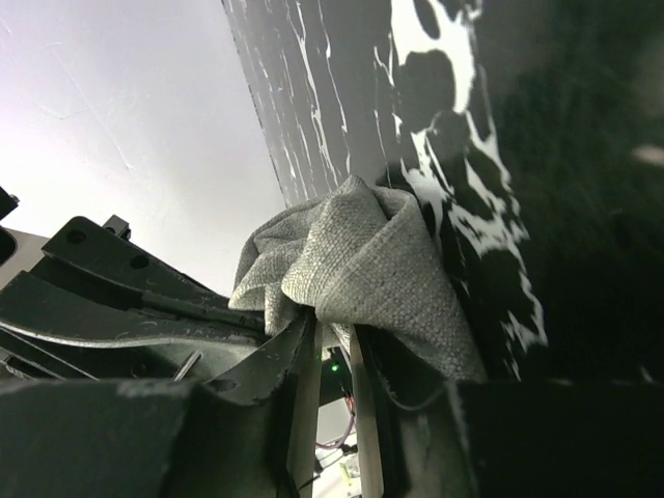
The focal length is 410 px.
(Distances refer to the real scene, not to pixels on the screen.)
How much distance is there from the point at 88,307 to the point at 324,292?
114 millimetres

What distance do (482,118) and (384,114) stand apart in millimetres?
42

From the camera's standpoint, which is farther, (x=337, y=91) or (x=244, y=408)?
(x=337, y=91)

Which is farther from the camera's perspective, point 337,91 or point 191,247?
point 191,247

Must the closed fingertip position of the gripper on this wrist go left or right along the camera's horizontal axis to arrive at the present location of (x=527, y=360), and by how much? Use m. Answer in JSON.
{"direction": "right", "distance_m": 0.036}

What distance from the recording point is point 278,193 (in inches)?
28.77

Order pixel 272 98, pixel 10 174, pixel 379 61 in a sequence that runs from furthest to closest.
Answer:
pixel 10 174, pixel 272 98, pixel 379 61

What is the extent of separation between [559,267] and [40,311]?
182 millimetres

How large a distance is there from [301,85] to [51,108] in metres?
0.52

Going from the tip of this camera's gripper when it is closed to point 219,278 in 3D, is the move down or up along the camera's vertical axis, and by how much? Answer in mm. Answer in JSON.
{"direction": "down", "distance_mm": 32}

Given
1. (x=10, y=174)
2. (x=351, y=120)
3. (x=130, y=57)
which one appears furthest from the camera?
(x=10, y=174)

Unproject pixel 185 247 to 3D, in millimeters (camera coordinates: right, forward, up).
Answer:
(-281, 754, 11)

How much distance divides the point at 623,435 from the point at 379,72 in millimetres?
82

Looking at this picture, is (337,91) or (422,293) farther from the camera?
(337,91)

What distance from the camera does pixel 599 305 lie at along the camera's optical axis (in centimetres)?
5.0

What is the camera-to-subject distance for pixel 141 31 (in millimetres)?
507

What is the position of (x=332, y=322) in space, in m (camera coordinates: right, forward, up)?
(-0.001, 0.104, -0.018)

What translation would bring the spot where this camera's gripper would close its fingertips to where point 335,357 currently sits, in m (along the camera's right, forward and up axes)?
(0.001, 0.466, -0.138)

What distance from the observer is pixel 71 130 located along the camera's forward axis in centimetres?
55.9

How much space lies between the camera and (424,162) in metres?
0.08

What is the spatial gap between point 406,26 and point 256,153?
0.62 metres

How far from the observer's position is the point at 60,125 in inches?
21.67

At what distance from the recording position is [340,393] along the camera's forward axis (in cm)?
60.0

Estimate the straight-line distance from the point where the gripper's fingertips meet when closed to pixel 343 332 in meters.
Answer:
0.03

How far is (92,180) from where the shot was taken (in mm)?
614

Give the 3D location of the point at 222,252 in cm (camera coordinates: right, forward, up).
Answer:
(-22.1, 79.2, 0.2)

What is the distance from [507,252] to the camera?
6.6 centimetres
